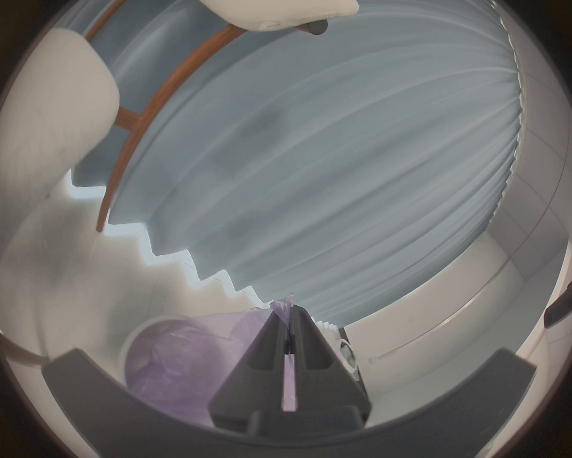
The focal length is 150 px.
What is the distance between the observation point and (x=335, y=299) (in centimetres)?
103.1

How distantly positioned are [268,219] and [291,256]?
234 mm

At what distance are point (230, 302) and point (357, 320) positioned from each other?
1.934 metres

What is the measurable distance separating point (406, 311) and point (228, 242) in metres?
2.354

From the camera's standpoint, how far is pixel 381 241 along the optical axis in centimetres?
69.6

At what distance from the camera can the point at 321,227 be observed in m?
0.628

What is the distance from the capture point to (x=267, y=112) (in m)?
0.308

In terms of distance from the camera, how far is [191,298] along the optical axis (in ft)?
1.822

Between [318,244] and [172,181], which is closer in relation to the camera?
[172,181]

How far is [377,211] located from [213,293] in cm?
82.1

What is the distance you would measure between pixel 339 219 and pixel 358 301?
0.972 m

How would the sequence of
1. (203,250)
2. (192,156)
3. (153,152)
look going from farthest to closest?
(203,250), (192,156), (153,152)

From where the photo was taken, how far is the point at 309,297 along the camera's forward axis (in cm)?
92.8

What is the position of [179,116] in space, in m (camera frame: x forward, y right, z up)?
(0.230, -0.218, 0.232)

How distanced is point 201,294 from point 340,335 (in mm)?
2076

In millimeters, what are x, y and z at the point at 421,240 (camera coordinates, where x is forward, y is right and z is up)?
(778, 845, -65)

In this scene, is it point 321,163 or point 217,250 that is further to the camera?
point 217,250

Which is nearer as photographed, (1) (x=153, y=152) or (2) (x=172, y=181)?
(1) (x=153, y=152)

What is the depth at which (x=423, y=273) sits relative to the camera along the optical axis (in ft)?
4.291

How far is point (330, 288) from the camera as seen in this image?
2.942ft

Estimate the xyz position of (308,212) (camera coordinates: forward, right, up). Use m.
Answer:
(0.490, 0.070, 0.055)

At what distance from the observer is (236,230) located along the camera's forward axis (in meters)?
0.552

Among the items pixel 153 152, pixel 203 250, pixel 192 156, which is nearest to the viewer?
pixel 153 152
